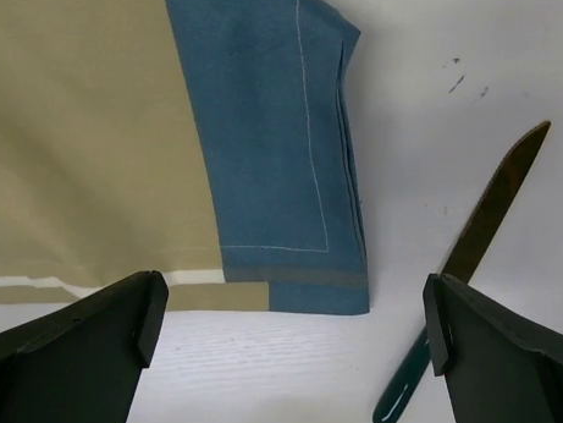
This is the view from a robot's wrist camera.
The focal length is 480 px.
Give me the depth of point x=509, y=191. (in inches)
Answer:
About 10 inches.
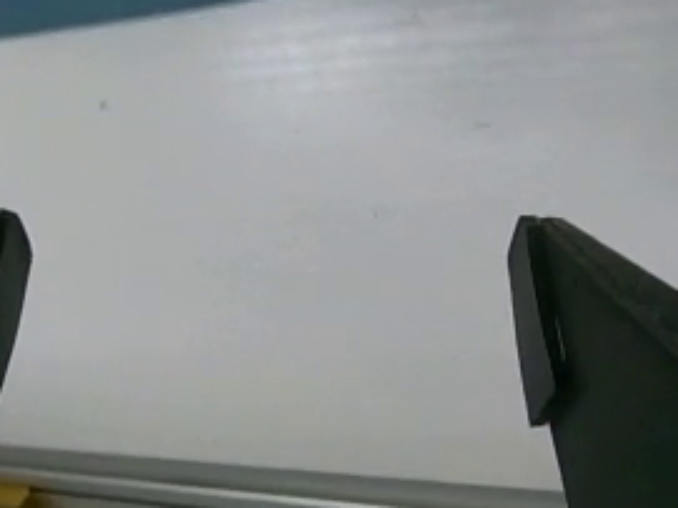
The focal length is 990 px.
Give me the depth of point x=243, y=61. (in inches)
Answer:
About 9 inches.
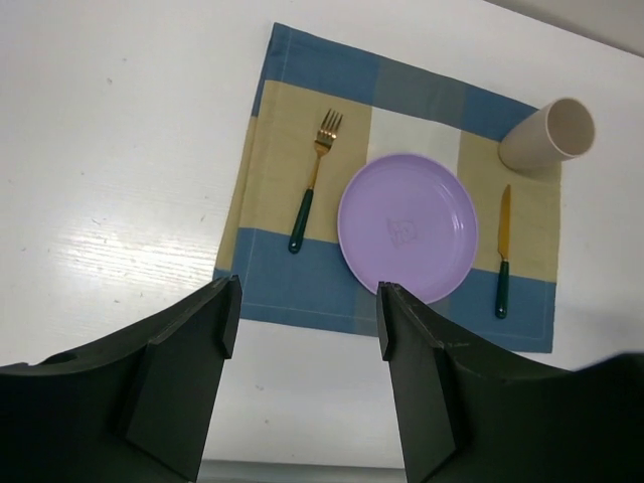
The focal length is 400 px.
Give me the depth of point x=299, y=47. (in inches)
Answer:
About 21 inches.
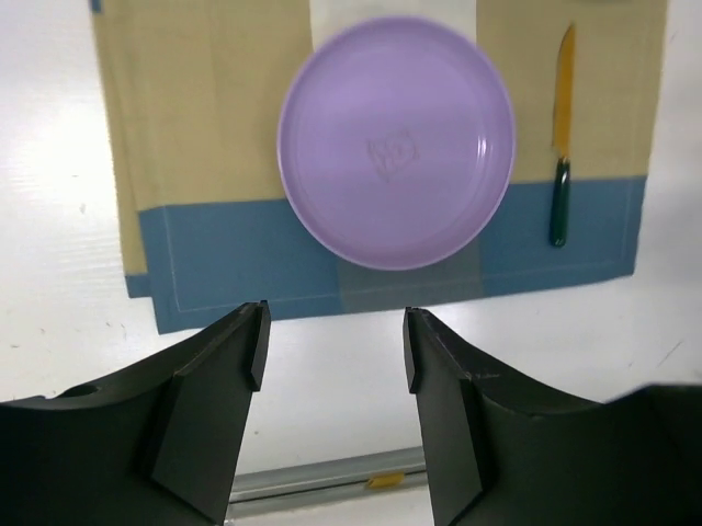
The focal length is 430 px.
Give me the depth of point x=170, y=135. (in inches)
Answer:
About 13 inches.
